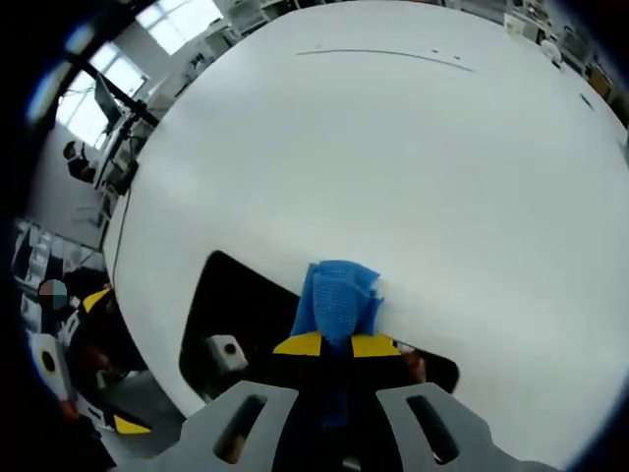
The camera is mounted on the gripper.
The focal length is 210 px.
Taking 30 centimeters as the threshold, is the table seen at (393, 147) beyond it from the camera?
no
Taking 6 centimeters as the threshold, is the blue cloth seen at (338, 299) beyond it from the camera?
yes
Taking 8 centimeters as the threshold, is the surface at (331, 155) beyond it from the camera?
yes
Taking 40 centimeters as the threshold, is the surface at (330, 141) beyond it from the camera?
no
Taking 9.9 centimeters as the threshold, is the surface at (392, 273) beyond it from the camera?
yes
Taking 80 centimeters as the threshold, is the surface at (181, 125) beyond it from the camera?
no
